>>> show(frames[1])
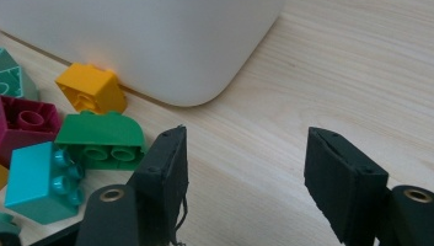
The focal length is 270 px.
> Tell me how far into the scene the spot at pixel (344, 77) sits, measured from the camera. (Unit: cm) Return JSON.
{"result_cm": 20.8}
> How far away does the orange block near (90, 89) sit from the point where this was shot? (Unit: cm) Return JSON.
{"result_cm": 16.4}
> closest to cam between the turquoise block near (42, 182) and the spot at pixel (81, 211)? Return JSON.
{"result": "turquoise block near (42, 182)"}
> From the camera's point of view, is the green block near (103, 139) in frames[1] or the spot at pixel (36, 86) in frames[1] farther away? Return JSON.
{"result": "spot at pixel (36, 86) in frames[1]"}
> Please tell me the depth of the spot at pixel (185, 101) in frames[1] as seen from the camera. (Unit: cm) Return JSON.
{"result_cm": 17.4}
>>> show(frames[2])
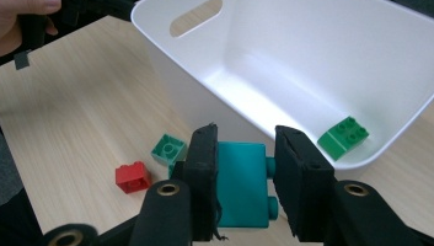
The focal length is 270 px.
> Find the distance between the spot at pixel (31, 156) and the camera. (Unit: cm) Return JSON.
{"result_cm": 35.6}
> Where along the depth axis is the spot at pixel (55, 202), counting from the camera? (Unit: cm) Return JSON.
{"result_cm": 31.5}
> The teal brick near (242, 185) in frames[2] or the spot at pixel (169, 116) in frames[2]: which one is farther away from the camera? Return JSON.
{"result": "spot at pixel (169, 116) in frames[2]"}
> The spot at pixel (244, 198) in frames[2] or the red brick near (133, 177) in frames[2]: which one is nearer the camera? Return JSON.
{"result": "spot at pixel (244, 198) in frames[2]"}
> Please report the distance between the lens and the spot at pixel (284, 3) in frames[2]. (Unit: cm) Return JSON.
{"result_cm": 32.7}
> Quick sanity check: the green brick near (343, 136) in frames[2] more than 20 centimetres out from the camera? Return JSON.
{"result": true}
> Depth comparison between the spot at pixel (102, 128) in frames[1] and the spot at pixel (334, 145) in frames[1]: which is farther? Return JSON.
{"result": "spot at pixel (102, 128) in frames[1]"}
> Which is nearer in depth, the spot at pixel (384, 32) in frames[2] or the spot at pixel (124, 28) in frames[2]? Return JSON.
{"result": "spot at pixel (384, 32) in frames[2]"}
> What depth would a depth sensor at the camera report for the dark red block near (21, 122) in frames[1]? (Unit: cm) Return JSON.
{"result_cm": 16.1}
